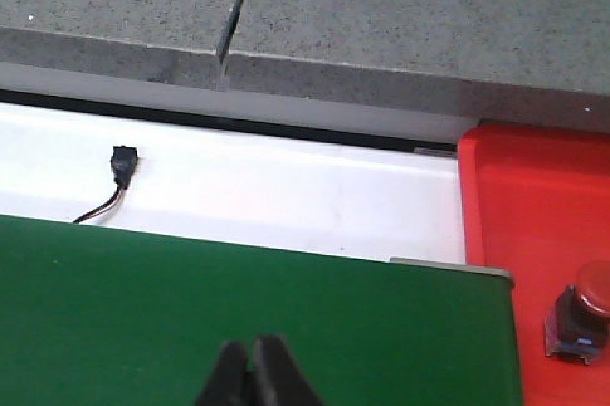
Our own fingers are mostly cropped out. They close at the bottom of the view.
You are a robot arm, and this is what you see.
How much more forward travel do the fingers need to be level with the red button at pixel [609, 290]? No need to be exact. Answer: about 9 inches
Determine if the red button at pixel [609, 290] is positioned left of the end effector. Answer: no
